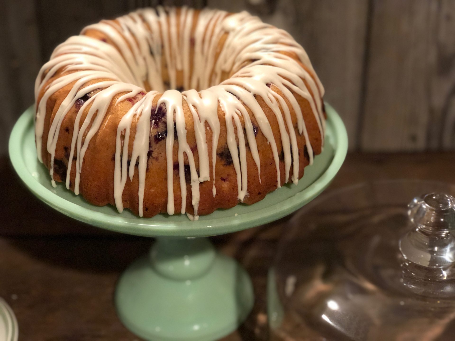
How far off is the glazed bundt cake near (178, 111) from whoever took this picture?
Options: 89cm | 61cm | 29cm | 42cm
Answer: 61cm
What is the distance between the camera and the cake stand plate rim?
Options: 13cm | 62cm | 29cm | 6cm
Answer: 62cm
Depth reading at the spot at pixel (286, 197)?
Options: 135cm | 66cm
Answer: 66cm
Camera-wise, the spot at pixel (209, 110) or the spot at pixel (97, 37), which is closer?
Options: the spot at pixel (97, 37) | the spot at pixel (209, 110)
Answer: the spot at pixel (209, 110)
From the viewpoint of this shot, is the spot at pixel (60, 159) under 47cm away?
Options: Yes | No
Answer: No
